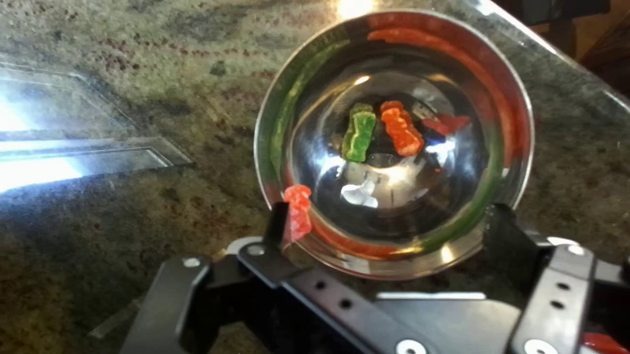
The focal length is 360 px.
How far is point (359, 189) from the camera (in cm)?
20.9
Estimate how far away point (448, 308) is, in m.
0.092
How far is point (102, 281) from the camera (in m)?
0.278
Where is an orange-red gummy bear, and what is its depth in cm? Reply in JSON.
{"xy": [401, 129], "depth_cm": 20.0}
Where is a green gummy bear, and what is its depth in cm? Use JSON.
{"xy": [359, 132], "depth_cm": 20.3}
